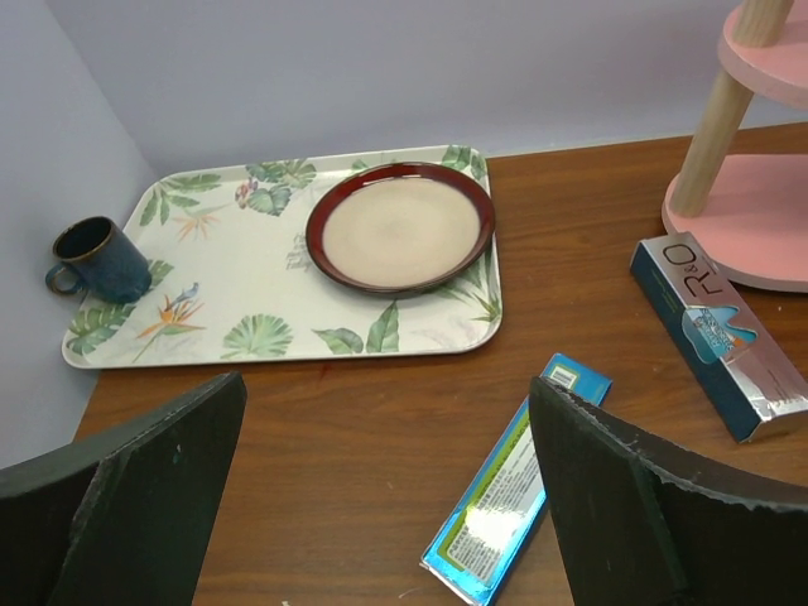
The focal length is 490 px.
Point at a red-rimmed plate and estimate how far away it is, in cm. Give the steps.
Position in the image: (399, 227)
Opposite edges: (307, 229), (493, 229)
Span in the image = 493 - 307 = 186 px
Actual span ≈ 20.1 cm
Distance from the camera = focal length × actual span / span in the image = 490 × 20.1 / 186 = 53.0 cm
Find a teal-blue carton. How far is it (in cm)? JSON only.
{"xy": [477, 543], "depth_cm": 31.5}
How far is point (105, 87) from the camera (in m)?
0.59
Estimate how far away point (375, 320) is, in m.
0.48
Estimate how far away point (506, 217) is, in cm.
55.2
